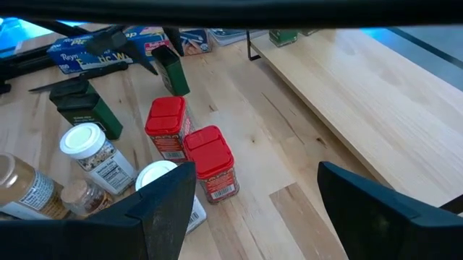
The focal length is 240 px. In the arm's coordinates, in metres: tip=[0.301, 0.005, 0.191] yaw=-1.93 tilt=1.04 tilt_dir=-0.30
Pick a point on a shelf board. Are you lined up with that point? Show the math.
Shelf board: pixel (376, 94)
Spot straight below the gripper: (264, 259)
Gap right in the image ~ 0.184 m
Gap up in the image ~ 0.210 m
Image right, in the arm's axes = (cos(yaw), sin(yaw)) = (cos(-1.93), sin(-1.93)) = (-0.352, -0.936)
Image up, in the arm's axes = (-sin(yaw), cos(yaw)) = (0.936, -0.352)
Move = gap right * image right + gap up * image up = 0.184 * (-0.352, -0.936) + 0.210 * (0.936, -0.352) = (0.132, -0.246) m
New position = tip + move = (0.301, 0.005) + (0.132, -0.246) = (0.433, -0.241) m
Length of the move = sqrt(0.132**2 + (-0.246)**2) = 0.279 m
Lined up (within 0.02 m)? 0.279 >= 0.02, so no
